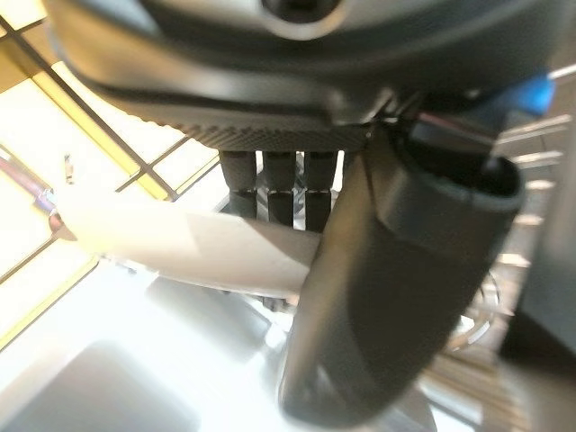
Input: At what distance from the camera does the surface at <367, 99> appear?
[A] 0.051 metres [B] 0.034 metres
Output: A
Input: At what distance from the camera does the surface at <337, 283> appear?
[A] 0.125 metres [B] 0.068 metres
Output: B
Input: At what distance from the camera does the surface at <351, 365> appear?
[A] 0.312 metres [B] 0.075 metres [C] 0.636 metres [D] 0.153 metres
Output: B
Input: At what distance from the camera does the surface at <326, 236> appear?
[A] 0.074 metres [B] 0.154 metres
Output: A
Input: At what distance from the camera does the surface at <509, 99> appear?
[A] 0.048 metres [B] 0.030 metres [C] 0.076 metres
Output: A
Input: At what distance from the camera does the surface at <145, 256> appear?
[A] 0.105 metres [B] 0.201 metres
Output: A
